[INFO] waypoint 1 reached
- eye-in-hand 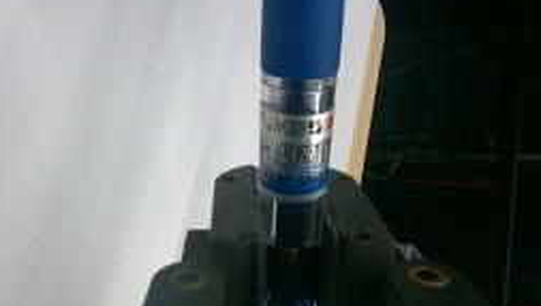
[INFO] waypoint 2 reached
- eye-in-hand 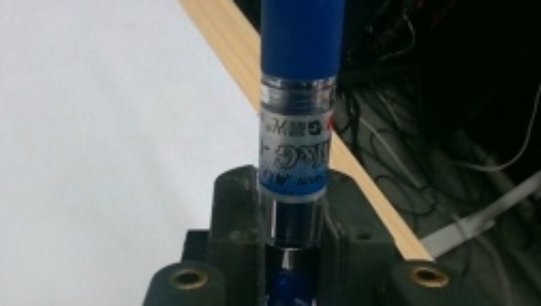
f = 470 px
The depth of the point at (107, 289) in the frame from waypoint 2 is 8.7 inches.
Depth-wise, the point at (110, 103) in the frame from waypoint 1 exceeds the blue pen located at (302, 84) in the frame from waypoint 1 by 4.4 inches.
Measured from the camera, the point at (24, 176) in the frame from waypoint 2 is 9.3 inches away.
